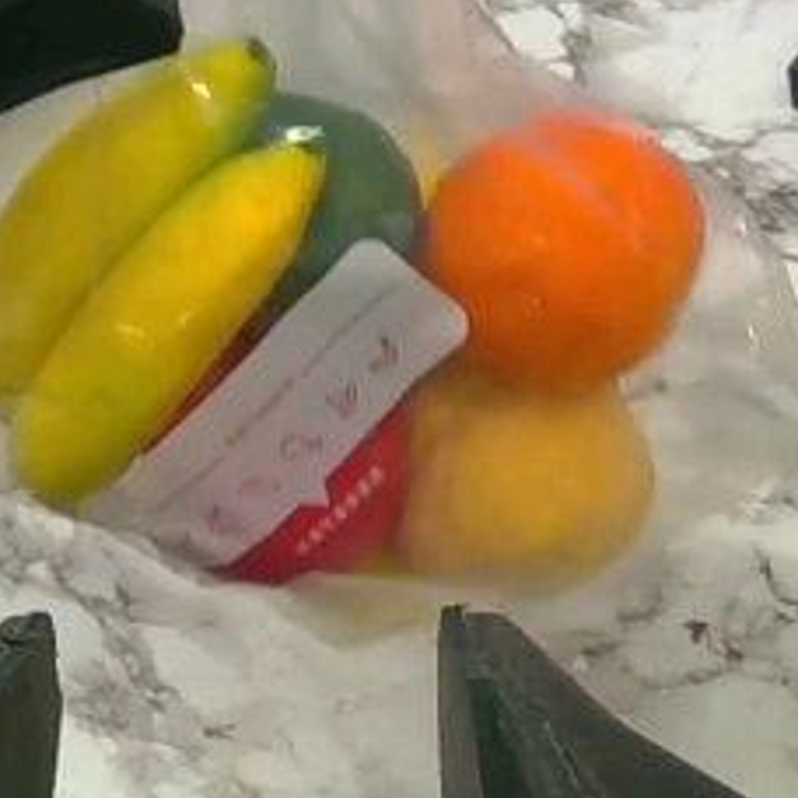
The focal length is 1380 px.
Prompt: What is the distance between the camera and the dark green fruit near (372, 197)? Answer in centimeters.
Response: 32.9 centimeters

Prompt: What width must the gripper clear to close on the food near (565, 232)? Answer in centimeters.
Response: 6.7 centimeters

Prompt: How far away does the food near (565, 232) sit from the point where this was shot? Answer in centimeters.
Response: 32.7 centimeters

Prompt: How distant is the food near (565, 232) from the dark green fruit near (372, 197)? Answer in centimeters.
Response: 4.7 centimeters

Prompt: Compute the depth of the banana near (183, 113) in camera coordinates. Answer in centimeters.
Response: 31.6 centimeters

